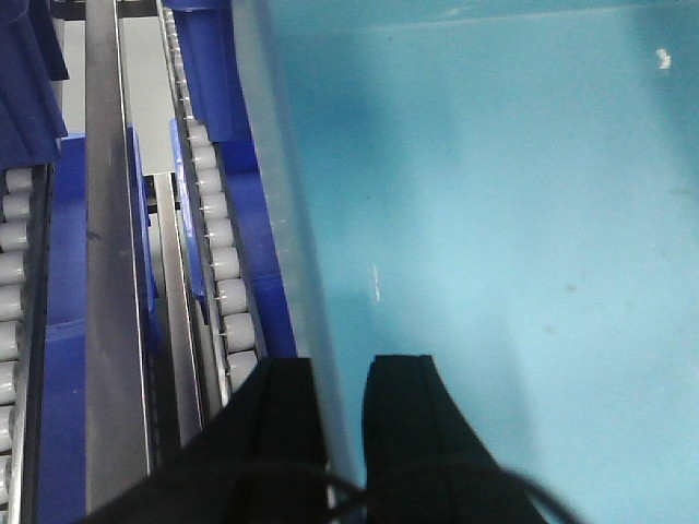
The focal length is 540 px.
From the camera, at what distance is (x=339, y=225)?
0.219 metres

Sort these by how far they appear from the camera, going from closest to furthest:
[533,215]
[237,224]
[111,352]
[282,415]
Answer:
[282,415] < [533,215] < [111,352] < [237,224]

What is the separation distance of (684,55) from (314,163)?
15.5cm

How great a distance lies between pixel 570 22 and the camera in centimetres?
21.7

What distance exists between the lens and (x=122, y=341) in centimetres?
38.4

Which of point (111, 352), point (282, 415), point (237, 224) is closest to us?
point (282, 415)

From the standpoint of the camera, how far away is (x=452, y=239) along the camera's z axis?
8.23 inches

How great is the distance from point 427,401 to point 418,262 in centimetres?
12.2

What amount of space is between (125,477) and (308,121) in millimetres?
247

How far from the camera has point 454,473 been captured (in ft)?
0.240

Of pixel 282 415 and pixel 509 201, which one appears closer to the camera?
pixel 282 415

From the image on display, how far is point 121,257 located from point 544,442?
337mm

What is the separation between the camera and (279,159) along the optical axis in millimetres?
126

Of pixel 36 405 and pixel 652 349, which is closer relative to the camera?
pixel 652 349

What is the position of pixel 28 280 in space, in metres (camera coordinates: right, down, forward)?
(-0.264, 0.036, 0.470)

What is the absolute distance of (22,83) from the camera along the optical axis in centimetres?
45.0

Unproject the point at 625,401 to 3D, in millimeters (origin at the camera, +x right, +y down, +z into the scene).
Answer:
(110, 62, 207)

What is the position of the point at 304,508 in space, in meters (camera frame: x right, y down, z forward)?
(-0.004, 0.036, 0.073)

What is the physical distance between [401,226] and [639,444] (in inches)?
4.77

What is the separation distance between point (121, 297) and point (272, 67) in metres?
0.319

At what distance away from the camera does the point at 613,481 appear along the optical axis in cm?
20.2

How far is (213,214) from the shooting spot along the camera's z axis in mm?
516

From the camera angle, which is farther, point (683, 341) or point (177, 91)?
point (177, 91)
